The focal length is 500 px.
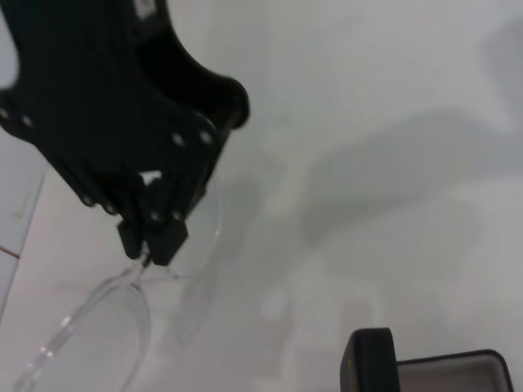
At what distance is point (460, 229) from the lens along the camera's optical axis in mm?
297

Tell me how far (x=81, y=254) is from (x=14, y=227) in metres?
0.091

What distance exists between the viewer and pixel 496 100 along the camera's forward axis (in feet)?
1.074

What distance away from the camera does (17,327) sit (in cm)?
43.2

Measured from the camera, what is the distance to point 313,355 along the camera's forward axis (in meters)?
0.301

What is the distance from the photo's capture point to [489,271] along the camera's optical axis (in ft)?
0.915

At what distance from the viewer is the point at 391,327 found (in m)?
0.288

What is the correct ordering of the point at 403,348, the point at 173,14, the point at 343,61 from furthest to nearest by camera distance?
1. the point at 173,14
2. the point at 343,61
3. the point at 403,348

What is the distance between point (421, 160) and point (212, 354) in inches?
7.44

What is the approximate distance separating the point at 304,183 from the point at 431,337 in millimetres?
139

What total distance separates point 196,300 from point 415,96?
0.708 ft

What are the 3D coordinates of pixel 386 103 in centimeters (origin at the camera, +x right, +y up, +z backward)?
(9.5, 6.9, -36.6)

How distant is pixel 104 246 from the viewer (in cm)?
43.1

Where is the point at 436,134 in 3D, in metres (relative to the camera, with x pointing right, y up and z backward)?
(0.120, 0.043, -0.336)

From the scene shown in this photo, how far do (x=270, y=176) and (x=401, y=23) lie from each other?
16.0 centimetres

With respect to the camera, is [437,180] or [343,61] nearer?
[437,180]

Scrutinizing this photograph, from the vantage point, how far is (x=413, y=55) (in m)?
0.376

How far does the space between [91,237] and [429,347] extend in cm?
30.0

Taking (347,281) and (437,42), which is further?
(437,42)

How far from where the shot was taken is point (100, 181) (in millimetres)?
208

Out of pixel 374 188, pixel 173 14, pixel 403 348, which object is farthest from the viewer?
pixel 173 14

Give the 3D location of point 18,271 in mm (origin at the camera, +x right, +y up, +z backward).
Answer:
(-221, -68, -468)

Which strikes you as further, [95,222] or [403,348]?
[95,222]
